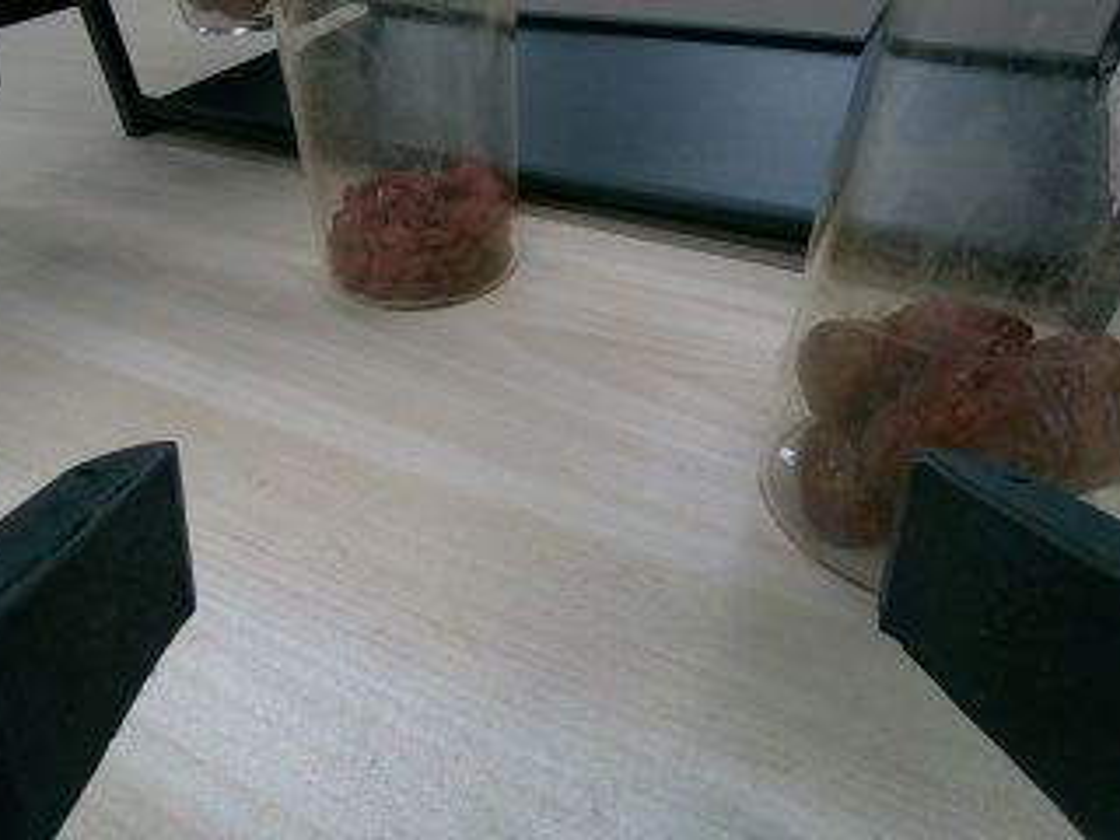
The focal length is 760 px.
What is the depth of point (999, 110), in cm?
9.8
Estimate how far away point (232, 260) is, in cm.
26.6
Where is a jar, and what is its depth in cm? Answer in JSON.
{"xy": [397, 64], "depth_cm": 19.4}
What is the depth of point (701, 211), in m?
0.25
